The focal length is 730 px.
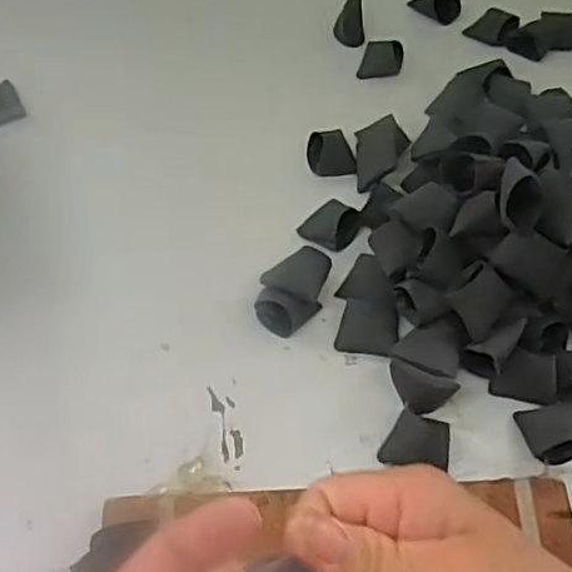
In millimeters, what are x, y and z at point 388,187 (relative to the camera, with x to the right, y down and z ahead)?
(78, -75, 553)

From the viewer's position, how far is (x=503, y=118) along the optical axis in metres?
0.57

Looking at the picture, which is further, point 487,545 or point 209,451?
point 209,451

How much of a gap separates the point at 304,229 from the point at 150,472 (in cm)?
20.4

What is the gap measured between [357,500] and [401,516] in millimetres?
15

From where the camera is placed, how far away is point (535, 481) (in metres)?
0.43

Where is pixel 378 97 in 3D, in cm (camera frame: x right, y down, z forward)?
(7.9, -16.1, 62.0)

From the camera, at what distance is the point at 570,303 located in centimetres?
47.7

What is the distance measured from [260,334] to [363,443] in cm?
10.3

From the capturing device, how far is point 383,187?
553 mm

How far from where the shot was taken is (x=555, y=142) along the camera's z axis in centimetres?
53.9

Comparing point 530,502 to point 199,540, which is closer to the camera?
point 199,540

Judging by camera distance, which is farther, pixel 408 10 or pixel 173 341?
pixel 408 10

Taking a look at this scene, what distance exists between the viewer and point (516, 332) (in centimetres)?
46.2

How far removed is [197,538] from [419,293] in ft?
0.88

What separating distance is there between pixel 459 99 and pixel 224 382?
30.4cm

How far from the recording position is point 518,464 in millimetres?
442

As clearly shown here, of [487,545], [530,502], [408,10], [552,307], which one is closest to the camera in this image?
[487,545]

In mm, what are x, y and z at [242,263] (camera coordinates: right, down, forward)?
(-32, -17, 540)

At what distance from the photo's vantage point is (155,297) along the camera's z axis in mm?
523

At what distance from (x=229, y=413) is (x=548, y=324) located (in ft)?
0.71

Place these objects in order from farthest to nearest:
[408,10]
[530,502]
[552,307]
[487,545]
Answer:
[408,10] → [552,307] → [530,502] → [487,545]

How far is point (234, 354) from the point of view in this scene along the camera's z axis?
0.50 metres
